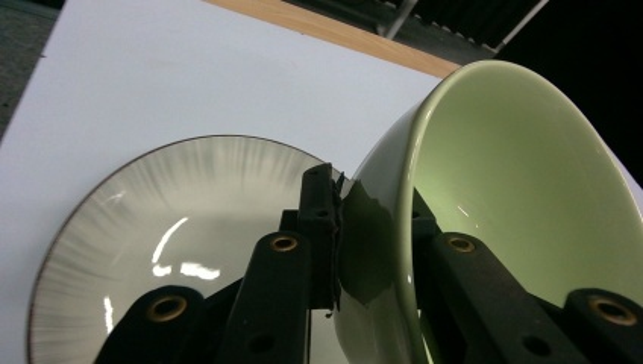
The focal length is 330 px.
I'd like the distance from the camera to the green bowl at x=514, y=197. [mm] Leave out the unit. 174
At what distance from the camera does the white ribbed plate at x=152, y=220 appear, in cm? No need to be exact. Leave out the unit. 17
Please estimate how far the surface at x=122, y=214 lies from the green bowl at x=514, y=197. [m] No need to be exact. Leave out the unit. 0.20
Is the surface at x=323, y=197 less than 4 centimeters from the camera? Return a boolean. False
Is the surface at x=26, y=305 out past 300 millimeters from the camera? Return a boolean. False
